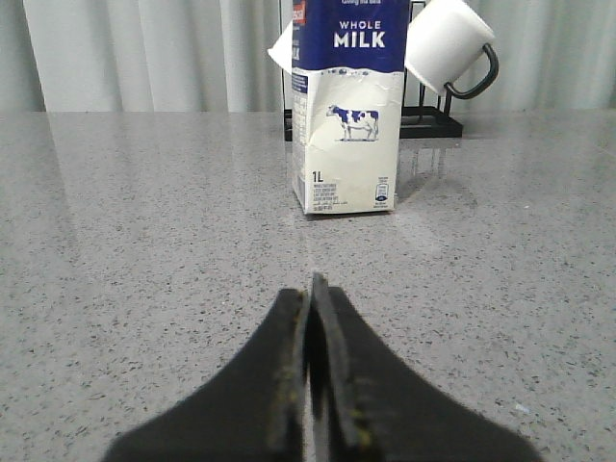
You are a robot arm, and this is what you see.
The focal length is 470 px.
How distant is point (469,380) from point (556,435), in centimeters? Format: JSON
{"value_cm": 3.8}
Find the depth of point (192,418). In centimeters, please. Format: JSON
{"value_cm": 6.3}
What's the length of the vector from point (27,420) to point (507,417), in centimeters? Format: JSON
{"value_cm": 19.5}
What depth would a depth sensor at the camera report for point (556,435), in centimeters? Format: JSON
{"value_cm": 18.4}
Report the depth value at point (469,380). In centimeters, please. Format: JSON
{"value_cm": 21.1}
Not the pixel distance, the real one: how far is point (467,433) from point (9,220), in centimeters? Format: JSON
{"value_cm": 40.5}
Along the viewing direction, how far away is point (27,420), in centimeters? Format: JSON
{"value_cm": 19.4}
